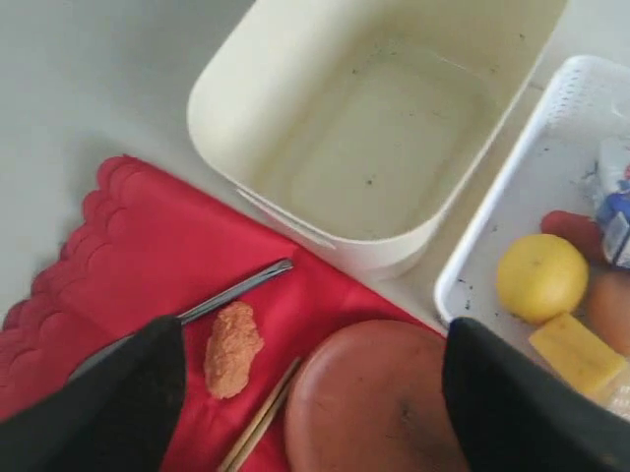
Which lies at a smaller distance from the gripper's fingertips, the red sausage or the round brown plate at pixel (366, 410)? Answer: The round brown plate.
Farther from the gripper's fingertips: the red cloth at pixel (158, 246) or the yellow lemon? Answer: The red cloth.
